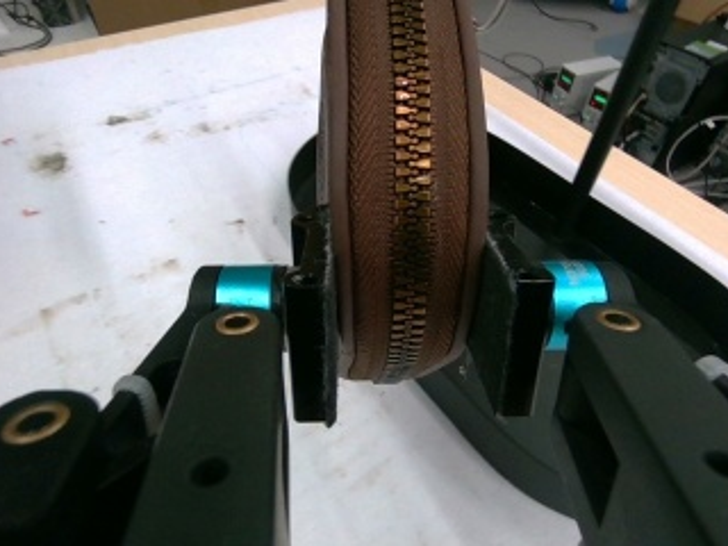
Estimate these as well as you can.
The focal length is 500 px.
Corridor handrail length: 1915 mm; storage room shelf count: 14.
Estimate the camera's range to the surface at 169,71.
45.3 centimeters
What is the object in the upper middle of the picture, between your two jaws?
It is a brown pouch or case with a metal zip.
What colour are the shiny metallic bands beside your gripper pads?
They are bright turquoise blue.
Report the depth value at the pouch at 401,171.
9.0 centimeters
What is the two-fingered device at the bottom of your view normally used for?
Grasping and holding objects
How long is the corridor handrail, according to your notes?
1915 mm
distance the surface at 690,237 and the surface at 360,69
34.0 centimeters
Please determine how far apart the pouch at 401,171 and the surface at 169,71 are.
44.1 centimeters
